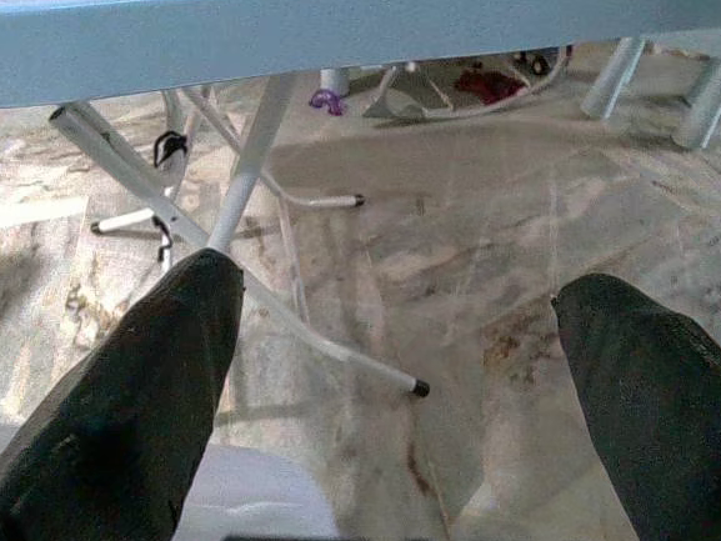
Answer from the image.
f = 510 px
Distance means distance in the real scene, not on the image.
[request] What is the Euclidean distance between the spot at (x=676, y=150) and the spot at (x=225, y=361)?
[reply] 61.1 inches.
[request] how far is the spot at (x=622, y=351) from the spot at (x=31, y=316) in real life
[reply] 44.2 inches.
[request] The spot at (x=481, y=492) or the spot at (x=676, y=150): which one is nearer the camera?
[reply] The spot at (x=481, y=492).
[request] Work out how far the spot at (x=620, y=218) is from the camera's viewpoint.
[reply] 45.9 inches.
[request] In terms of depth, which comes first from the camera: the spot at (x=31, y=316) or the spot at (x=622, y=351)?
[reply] The spot at (x=622, y=351).
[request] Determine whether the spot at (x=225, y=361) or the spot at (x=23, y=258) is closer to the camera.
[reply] The spot at (x=225, y=361).
